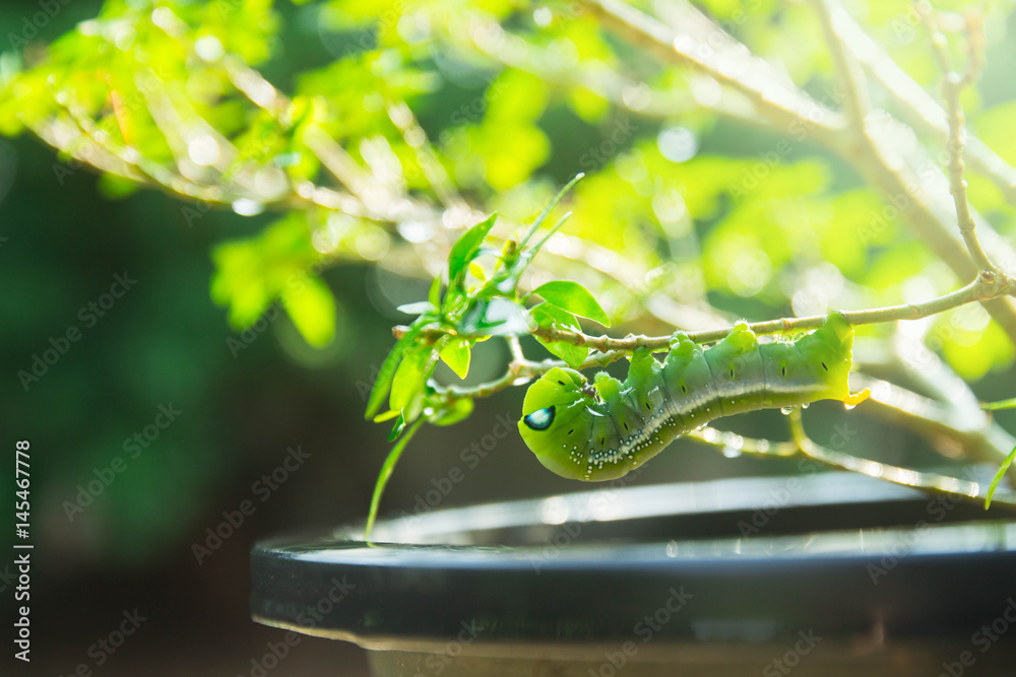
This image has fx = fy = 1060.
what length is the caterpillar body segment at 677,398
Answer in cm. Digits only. 6.7
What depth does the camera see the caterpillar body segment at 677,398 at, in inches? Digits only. 8.2
